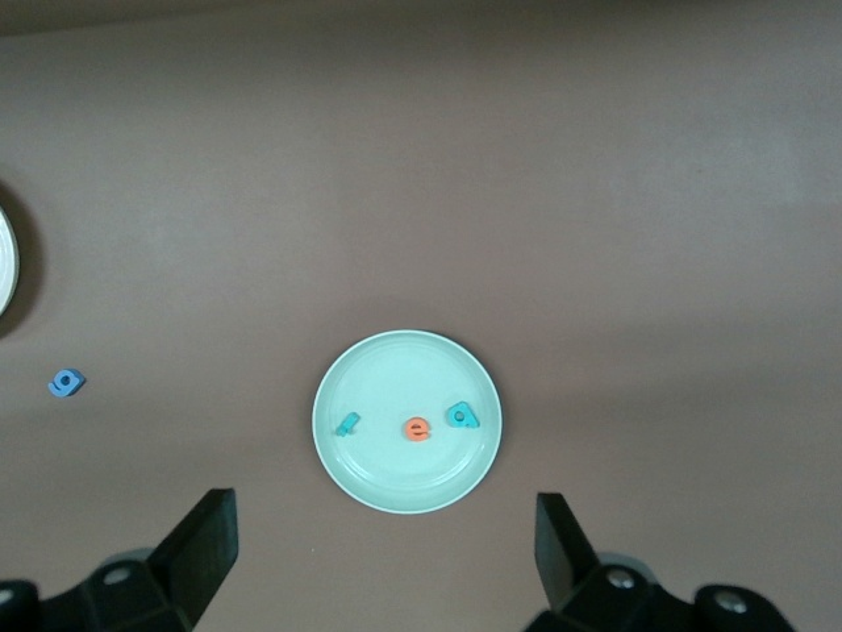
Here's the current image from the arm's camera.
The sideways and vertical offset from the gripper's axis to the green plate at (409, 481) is 0.1 in to the left and 6.5 in down.
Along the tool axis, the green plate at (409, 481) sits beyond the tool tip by 14.9 in.
